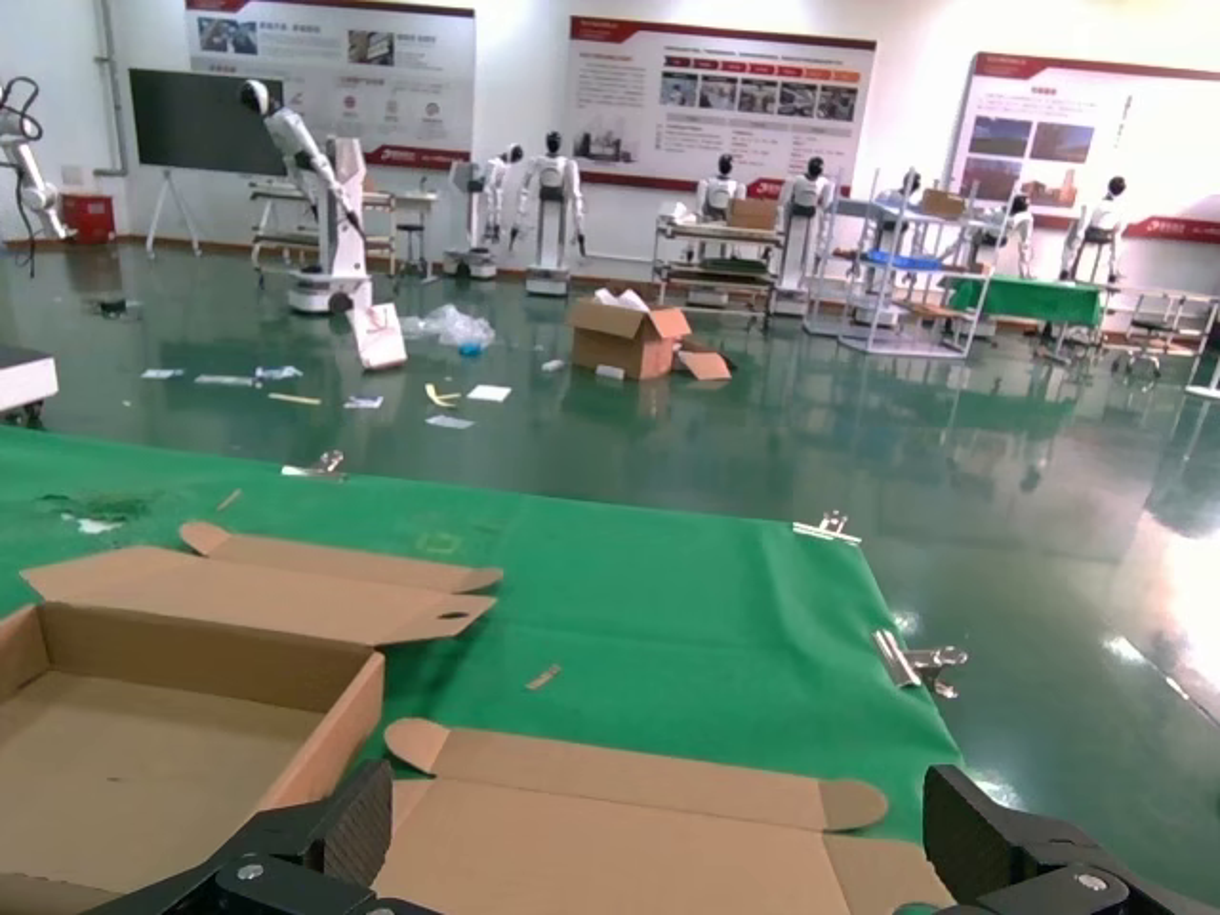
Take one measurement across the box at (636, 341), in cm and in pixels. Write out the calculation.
True size ≈ 62.0 cm
Edges: (574, 335), (673, 345)
Size in pixels = √((673 − 574)² + (345 − 335)²) = 100 px
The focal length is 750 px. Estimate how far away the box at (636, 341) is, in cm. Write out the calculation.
Depth = focal length × true size ÷ size in pixels = 750 × 62.0 ÷ 100 = 465.0 cm
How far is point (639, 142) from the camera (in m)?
6.842
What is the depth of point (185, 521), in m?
0.744
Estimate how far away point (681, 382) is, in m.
4.670
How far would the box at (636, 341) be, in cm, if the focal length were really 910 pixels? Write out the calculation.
Depth = focal length × true size ÷ size in pixels = 910 × 62.0 ÷ 100 = 564.2 cm
